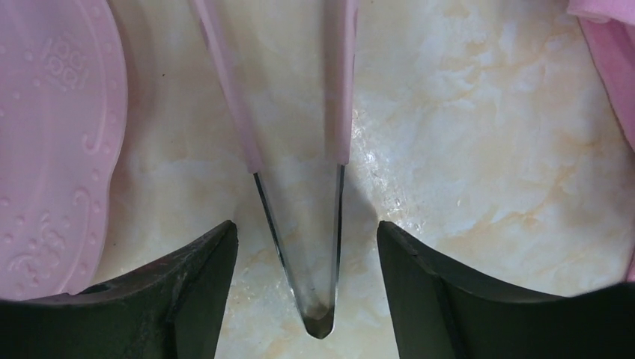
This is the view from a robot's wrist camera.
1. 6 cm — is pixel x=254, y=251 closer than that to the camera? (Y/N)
N
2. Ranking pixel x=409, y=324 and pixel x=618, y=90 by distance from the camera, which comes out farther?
pixel x=618, y=90
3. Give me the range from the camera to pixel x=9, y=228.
13.9 cm
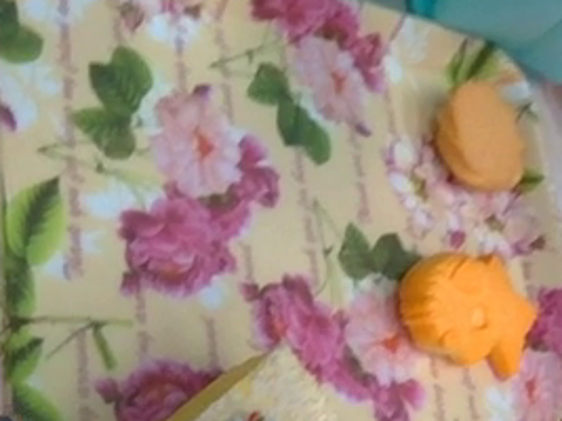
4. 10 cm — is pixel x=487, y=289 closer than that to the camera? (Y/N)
N
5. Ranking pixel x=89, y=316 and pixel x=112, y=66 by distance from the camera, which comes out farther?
pixel x=112, y=66
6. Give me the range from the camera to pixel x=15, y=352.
21.7 cm
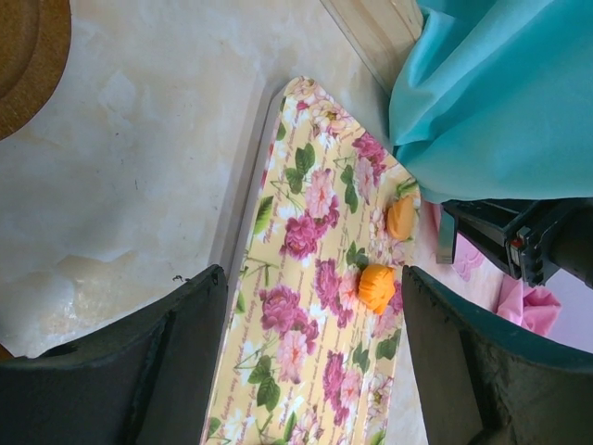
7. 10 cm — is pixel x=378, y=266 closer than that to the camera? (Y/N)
N
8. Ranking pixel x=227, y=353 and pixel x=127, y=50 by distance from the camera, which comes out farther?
pixel x=227, y=353
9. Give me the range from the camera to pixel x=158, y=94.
18.2 cm
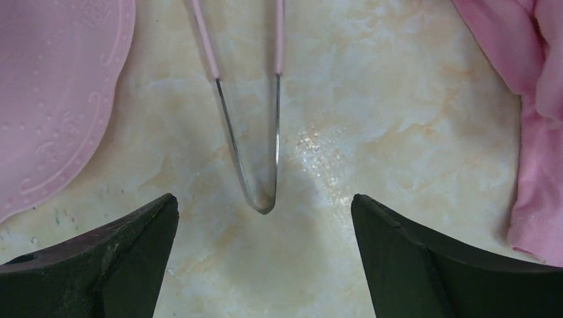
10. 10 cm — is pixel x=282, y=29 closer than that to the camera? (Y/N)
N
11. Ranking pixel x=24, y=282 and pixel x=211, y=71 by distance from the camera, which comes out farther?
pixel x=211, y=71
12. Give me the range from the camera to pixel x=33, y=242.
18.6 cm
